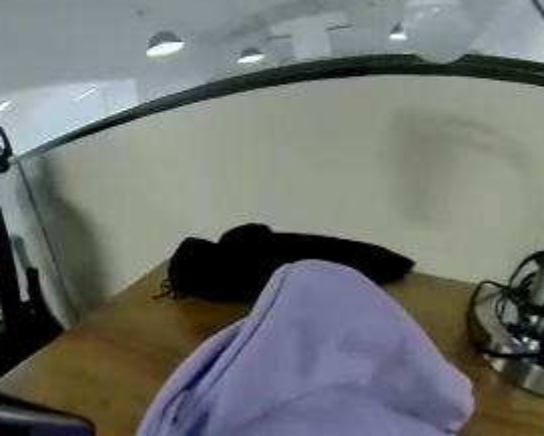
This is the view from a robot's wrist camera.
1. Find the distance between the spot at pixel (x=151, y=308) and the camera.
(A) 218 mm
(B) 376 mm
(B) 376 mm
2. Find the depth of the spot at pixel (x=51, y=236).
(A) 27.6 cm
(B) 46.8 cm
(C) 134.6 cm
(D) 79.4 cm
(D) 79.4 cm
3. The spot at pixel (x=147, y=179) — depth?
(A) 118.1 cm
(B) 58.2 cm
(B) 58.2 cm
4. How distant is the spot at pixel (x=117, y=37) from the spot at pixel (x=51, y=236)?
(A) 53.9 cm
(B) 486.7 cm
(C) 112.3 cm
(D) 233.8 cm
(B) 486.7 cm
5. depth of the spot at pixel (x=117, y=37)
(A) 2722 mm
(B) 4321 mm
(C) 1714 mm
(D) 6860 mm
(B) 4321 mm
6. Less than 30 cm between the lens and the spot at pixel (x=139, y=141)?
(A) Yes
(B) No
(B) No
